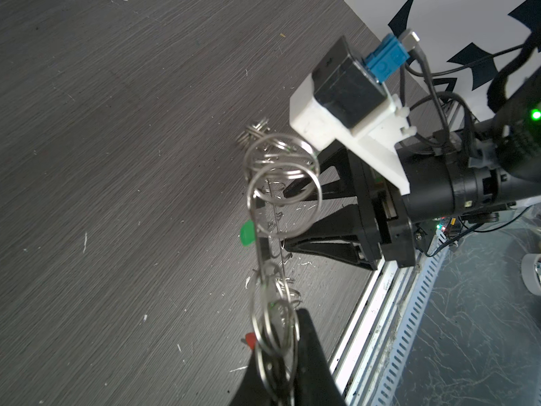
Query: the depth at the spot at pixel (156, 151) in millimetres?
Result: 345 millimeters.
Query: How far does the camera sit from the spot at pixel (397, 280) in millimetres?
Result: 419 millimeters.
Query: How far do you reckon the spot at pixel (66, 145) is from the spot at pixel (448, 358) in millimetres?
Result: 707 millimeters.
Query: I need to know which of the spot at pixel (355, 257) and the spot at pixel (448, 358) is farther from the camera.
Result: The spot at pixel (448, 358).
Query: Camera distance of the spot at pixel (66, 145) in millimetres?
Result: 317 millimeters.
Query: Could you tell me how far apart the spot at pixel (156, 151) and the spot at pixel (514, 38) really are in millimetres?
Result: 724 millimeters.
